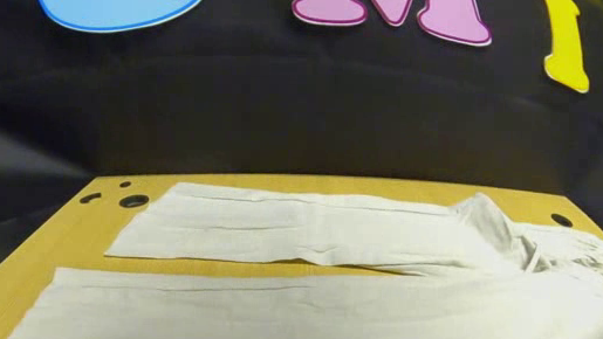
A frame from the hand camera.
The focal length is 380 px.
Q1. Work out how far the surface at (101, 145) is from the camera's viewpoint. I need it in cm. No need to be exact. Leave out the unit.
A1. 65

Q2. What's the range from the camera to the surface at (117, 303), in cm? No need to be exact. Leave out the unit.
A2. 33

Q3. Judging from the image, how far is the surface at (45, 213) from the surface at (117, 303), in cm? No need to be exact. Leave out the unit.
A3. 49

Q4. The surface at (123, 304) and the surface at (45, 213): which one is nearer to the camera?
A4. surface at (123, 304)

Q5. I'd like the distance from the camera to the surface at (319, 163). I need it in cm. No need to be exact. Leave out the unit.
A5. 72

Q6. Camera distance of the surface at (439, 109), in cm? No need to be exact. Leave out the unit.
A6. 65

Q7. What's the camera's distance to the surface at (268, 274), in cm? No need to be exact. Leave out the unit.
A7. 41

